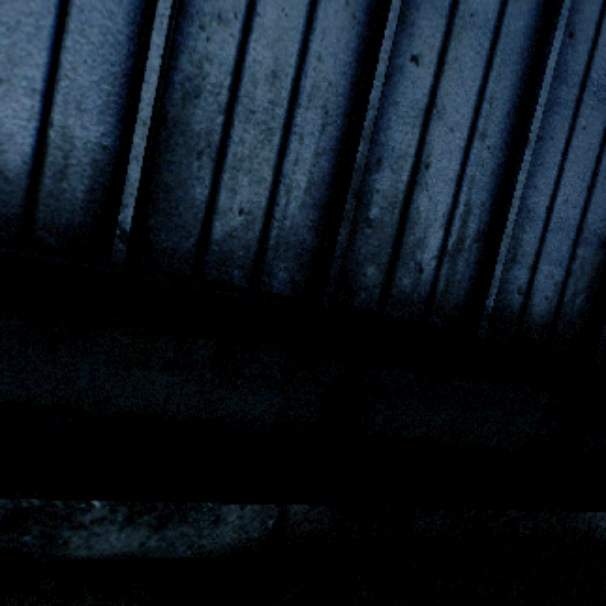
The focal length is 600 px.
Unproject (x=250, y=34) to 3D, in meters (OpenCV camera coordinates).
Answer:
(-0.30, -1.71, 4.06)

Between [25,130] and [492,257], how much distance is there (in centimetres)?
344

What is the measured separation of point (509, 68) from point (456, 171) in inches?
36.5

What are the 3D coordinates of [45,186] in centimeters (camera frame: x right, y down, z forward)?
(-148, -67, 380)

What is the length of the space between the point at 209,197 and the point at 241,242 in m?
0.36

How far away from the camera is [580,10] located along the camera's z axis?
193 inches

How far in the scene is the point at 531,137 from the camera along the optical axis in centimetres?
479

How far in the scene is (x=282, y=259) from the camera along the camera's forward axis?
4.36m

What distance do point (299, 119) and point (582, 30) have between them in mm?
2666

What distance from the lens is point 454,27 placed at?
4548 mm

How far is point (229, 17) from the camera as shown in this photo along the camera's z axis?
401cm

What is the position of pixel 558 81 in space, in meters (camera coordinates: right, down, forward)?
(2.17, -1.84, 4.94)

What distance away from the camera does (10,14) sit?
363 centimetres

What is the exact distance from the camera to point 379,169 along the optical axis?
4.51 meters

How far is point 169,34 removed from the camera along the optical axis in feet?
12.8

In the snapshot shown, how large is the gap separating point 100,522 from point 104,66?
9.56ft

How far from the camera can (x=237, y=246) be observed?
167 inches
